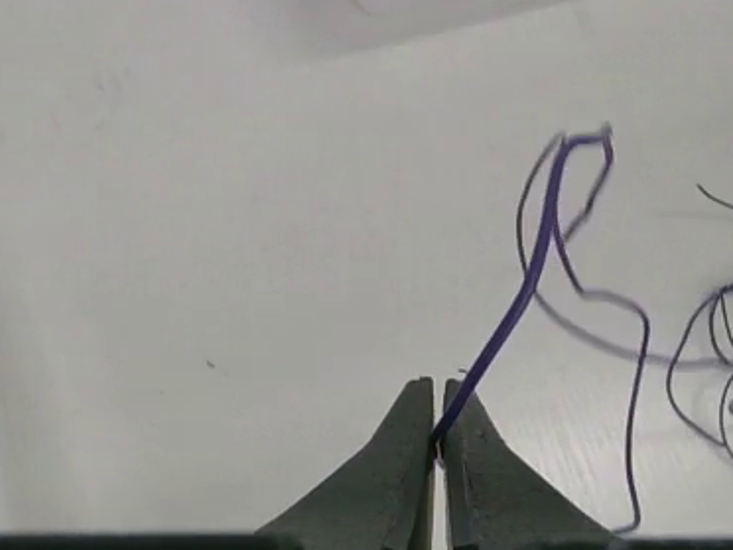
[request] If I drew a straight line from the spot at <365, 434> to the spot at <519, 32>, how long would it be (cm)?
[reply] 29.2 centimetres
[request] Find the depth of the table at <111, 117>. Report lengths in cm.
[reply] 53.3 centimetres
